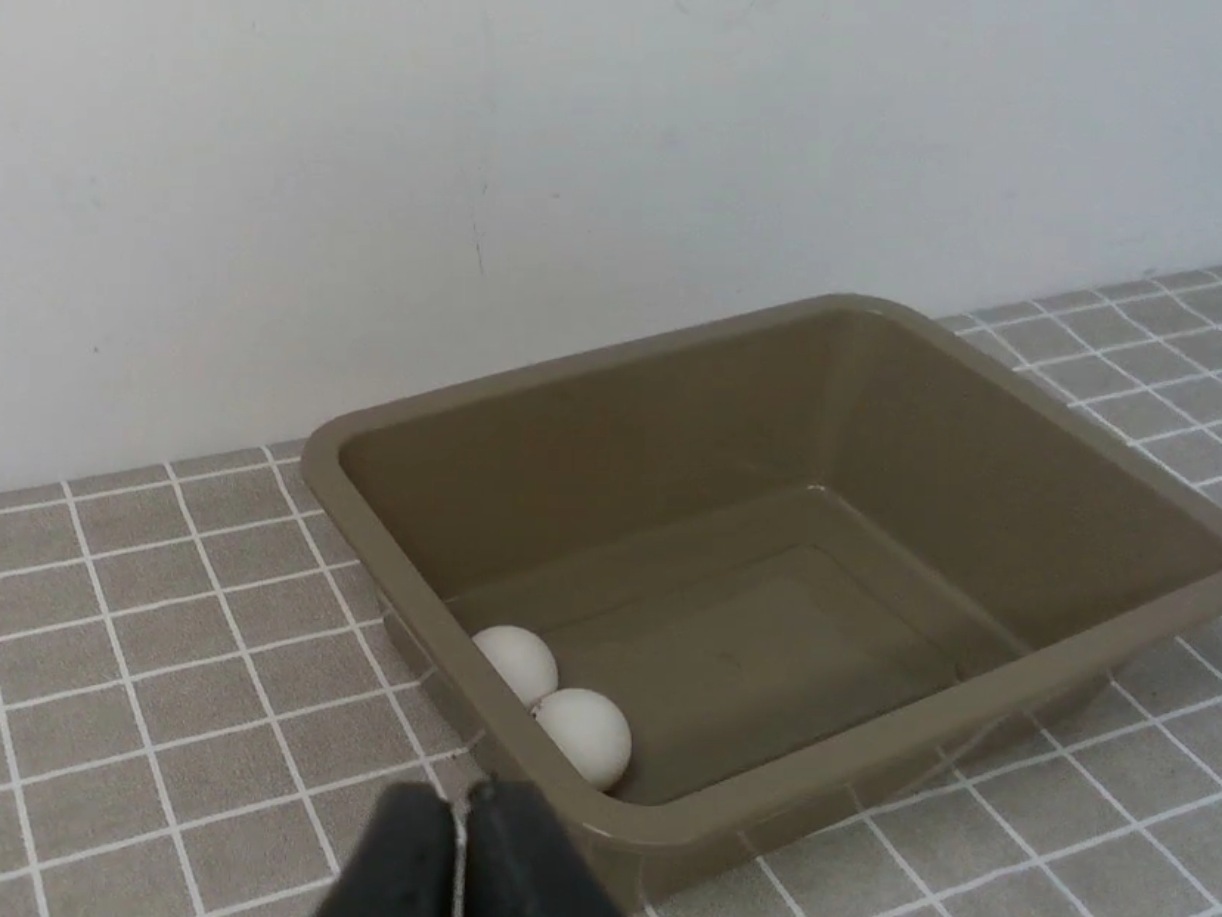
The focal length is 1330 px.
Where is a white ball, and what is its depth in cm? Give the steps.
Pixel: (577, 713)
Edge pixels: (558, 691), (623, 771)
Span in pixels = √((623 − 558)² + (771 − 691)²) = 103 px
Actual span ≈ 3.7 cm
Depth = focal length × actual span / span in pixels = 1330 × 3.7 / 103 = 47.8 cm
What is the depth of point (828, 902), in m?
0.46
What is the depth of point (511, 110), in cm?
57.7
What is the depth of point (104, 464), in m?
0.62
